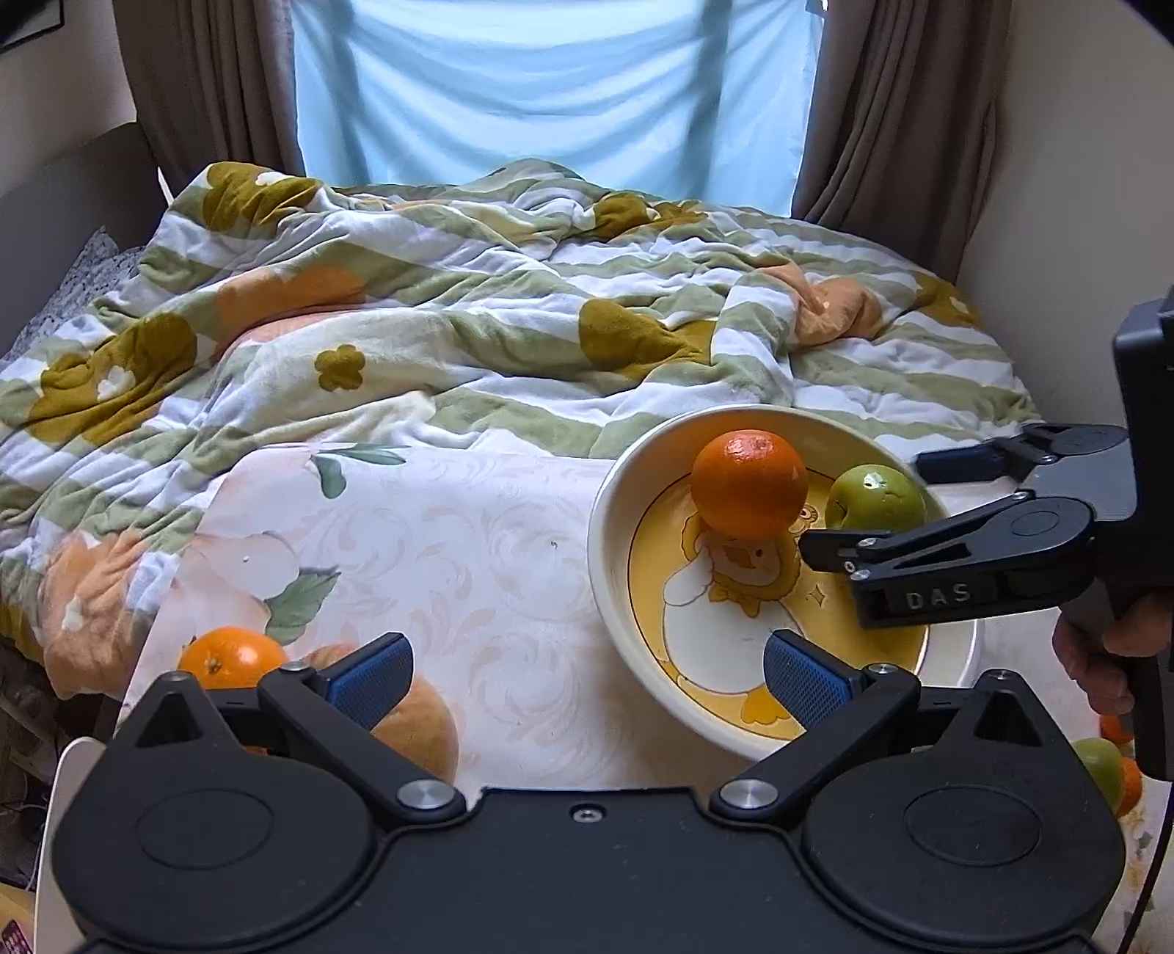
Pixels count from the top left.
Measured side to side, is the small orange at pixel (748,485) larger than 4 centimetres? Write 1 for yes and 0 for no. 1
The striped blanket at pixel (532,310) to the green apple at pixel (870,494), how far? 52 centimetres.
Who's farther from the camera here, the green apple at pixel (870,494) or the striped blanket? The striped blanket.
What distance is the small orange at pixel (748,485) from the camera at? 24 centimetres.
